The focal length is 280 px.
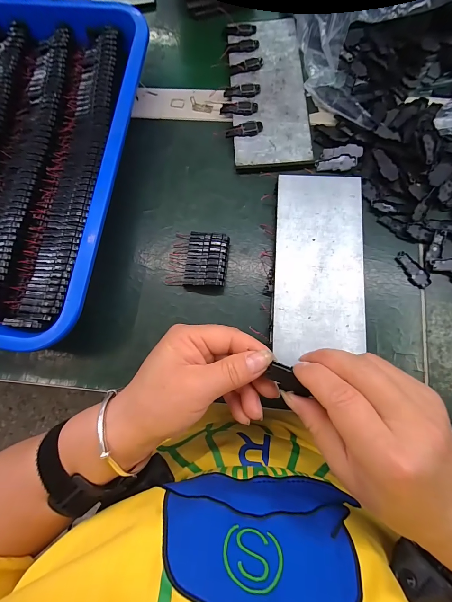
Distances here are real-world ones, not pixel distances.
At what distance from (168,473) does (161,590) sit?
92 mm

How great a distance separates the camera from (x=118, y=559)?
161 mm

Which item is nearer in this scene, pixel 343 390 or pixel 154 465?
pixel 343 390

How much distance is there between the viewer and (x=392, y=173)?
28.2 cm

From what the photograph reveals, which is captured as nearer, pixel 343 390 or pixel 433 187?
pixel 343 390

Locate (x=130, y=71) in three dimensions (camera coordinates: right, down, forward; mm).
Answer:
(-93, -223, 276)

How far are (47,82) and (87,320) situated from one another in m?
0.252

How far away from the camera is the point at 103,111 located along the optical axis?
280 millimetres

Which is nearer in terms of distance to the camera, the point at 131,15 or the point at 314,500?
the point at 314,500

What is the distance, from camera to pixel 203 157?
1.010ft

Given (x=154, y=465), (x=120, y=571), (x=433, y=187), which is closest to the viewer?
(x=120, y=571)

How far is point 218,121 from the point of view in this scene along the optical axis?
314 millimetres

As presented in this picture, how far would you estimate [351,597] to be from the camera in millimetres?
163

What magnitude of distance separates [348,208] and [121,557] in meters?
0.311

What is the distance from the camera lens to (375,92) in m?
0.301

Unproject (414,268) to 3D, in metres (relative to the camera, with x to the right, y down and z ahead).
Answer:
(0.179, -0.031, 0.270)

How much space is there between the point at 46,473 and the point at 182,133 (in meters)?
0.339

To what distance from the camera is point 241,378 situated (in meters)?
0.188

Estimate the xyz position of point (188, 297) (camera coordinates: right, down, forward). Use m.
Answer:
(-0.036, -0.003, 0.275)

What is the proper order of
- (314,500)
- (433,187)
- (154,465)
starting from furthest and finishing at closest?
(433,187) → (154,465) → (314,500)

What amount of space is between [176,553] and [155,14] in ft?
1.801

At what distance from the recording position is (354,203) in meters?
0.271

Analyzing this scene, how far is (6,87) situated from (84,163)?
0.441 ft
